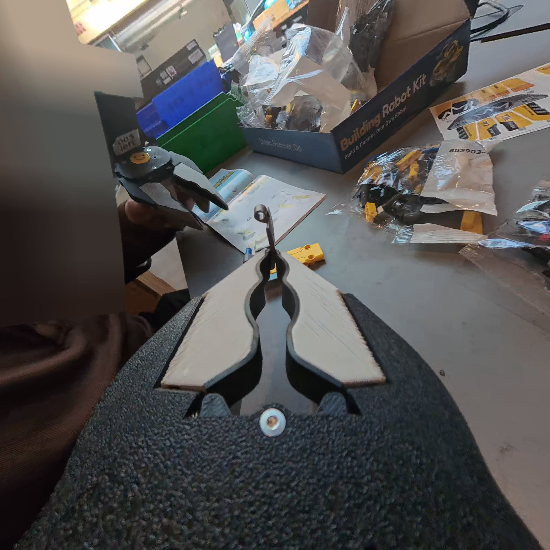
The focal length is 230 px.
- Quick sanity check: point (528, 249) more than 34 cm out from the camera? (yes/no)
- No
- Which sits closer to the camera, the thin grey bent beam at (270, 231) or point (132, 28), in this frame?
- The thin grey bent beam at (270, 231)
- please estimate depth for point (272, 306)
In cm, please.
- 22.2 cm
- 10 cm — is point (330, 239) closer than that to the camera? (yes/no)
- No
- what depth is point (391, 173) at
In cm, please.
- 20.0 cm
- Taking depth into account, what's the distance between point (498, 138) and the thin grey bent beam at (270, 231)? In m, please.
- 0.258 m
